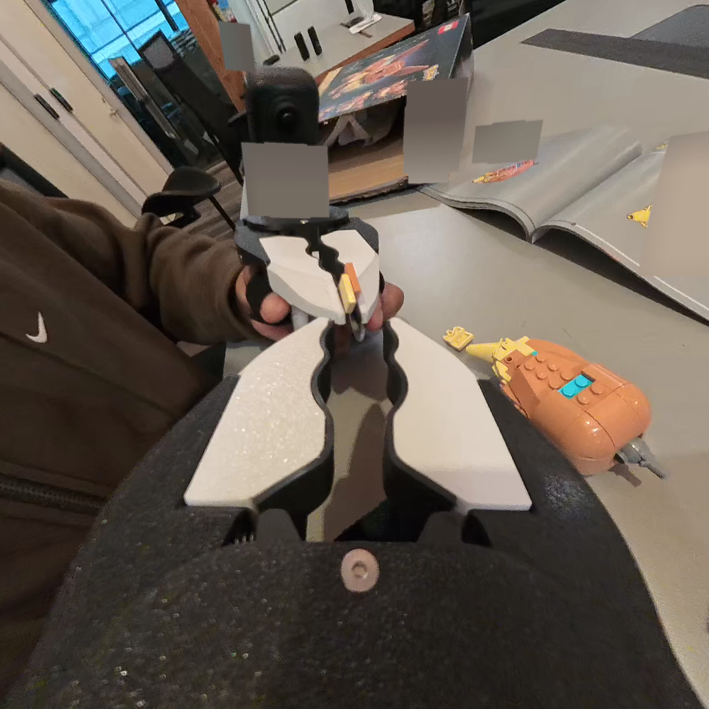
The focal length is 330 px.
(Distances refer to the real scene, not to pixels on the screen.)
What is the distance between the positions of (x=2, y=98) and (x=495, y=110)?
10.518 ft

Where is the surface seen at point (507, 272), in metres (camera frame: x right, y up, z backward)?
(0.132, 0.072, -0.275)

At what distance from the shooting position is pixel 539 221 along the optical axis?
27.6 centimetres

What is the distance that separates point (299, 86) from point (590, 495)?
0.239m

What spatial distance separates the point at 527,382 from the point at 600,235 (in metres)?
0.141

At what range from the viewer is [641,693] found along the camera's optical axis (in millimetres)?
41

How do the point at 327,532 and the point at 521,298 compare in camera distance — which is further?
the point at 521,298

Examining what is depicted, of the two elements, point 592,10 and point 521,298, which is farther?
point 592,10

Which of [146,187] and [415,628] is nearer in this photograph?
[415,628]

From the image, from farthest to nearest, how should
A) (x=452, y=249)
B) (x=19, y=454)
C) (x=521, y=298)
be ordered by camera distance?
(x=452, y=249)
(x=521, y=298)
(x=19, y=454)

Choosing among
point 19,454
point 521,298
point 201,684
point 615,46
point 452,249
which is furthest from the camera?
point 615,46

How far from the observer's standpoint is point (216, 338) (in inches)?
13.75

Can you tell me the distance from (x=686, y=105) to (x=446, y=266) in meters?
0.286

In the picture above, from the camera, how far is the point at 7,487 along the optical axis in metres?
0.171

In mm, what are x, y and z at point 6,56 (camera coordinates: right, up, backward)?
(-2254, 1937, -2085)

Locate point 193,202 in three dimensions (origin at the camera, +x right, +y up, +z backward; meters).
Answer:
(-0.232, 0.222, -0.467)

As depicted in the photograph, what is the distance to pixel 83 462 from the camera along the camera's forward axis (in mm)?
209

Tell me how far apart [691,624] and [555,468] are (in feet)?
0.470

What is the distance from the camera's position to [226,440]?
76 mm

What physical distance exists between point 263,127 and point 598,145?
0.968ft

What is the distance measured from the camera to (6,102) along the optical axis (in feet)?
6.824

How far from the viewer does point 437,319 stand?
0.905ft

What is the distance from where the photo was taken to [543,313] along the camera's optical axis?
0.240m
